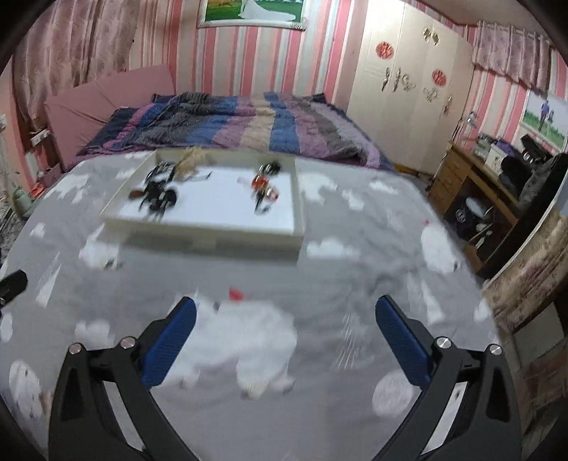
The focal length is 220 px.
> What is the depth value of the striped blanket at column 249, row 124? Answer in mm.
It's roughly 1292 millimeters from the lens.
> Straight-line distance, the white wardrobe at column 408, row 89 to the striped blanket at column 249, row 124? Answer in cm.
It's about 189.7 centimeters.
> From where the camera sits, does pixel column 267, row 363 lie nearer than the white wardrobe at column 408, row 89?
yes
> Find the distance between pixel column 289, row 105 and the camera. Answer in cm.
I'd estimate 188.5 centimeters.
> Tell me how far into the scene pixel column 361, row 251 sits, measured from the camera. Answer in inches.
Around 12.9 inches.
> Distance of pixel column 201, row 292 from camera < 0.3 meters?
yes
